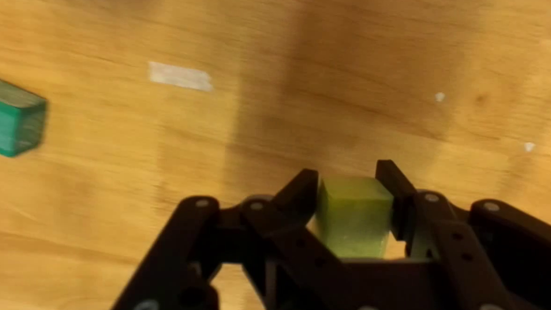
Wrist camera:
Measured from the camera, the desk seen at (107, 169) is 26.7 centimetres away.
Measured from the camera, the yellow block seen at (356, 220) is 14.1 centimetres away.
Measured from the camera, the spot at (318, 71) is 22.9 centimetres away.
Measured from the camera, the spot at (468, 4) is 20.8 centimetres away.
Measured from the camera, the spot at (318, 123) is 24.1 centimetres away.
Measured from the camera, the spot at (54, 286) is 31.1 centimetres away.
